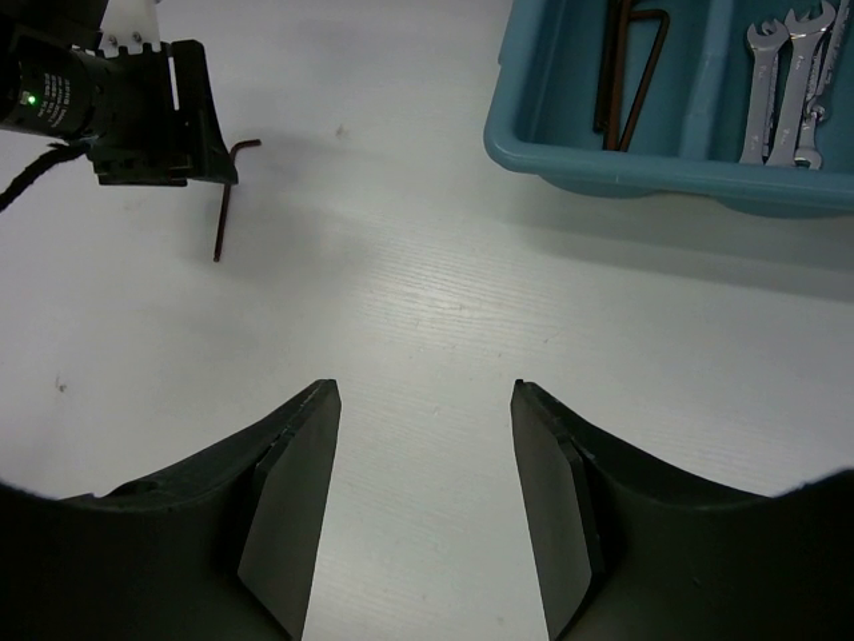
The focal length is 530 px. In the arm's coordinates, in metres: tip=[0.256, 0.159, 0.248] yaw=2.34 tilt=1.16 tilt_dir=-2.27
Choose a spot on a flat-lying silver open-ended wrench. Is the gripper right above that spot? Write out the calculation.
Flat-lying silver open-ended wrench: at (805, 34)
Where the gripper would land: (507, 442)
Offset right in the picture ≈ 0.239 m
Offset up in the picture ≈ 0.296 m
Picture right, in the arm's axes = (cos(yaw), sin(yaw)) = (cos(2.34), sin(2.34)) = (-0.696, 0.718)
Picture up, in the arm's axes = (-sin(yaw), cos(yaw)) = (-0.718, -0.696)
Move = offset right × picture right + offset up × picture up = 0.239 × (-0.696, 0.718) + 0.296 × (-0.718, -0.696) = (-0.379, -0.034) m
New position = tip + move = (0.256, 0.159) + (-0.379, -0.034) = (-0.123, 0.125) m
Distance to move = √((-0.379)² + (-0.034)²) = 0.381 m
Lined up (within 0.02 m)? 0.381 ≥ 0.02, so no
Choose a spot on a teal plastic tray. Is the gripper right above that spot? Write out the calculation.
Teal plastic tray: at (689, 136)
Where the gripper would land: (507, 442)
Offset right in the picture ≈ 0.138 m
Offset up in the picture ≈ 0.199 m
Picture right, in the arm's axes = (cos(yaw), sin(yaw)) = (cos(2.34), sin(2.34)) = (-0.696, 0.718)
Picture up, in the arm's axes = (-sin(yaw), cos(yaw)) = (-0.718, -0.696)
Move = offset right × picture right + offset up × picture up = 0.138 × (-0.696, 0.718) + 0.199 × (-0.718, -0.696) = (-0.239, -0.039) m
New position = tip + move = (0.256, 0.159) + (-0.239, -0.039) = (0.017, 0.120) m
Distance to move = √((-0.239)² + (-0.039)²) = 0.242 m
Lined up (within 0.02 m)? 0.242 ≥ 0.02, so no
